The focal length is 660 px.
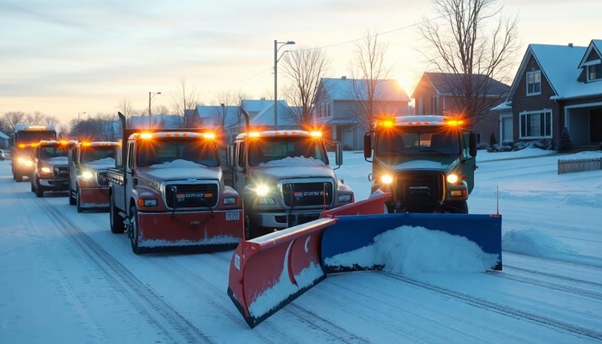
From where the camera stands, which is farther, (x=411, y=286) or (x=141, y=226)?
(x=141, y=226)

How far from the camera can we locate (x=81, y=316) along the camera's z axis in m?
7.69

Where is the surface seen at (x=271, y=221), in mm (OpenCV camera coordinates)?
(-562, 927, 12433)

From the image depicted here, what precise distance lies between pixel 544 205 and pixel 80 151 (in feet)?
49.6

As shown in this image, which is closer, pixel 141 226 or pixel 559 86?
pixel 141 226

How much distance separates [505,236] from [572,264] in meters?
2.23

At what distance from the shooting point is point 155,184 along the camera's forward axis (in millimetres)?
12054

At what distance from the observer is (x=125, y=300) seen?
27.9 feet

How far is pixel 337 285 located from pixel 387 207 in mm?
4546

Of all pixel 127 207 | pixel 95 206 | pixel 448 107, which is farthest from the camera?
pixel 448 107

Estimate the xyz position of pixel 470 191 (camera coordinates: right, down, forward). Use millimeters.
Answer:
(3778, 440, 14634)

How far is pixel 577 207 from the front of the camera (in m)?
18.3

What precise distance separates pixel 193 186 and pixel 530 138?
38.4 meters

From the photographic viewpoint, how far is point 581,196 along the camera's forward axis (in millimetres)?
19446

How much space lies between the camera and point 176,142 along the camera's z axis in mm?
13609

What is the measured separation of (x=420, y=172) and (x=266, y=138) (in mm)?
3403

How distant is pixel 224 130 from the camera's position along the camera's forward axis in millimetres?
64553

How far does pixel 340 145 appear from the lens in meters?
14.4

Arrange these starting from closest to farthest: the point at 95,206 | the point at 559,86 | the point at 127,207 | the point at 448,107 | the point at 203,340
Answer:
the point at 203,340, the point at 127,207, the point at 95,206, the point at 559,86, the point at 448,107

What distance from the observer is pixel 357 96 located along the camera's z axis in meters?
49.4

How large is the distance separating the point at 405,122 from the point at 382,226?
4.87 meters

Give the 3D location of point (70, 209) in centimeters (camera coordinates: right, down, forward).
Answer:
(-750, 124, 2171)
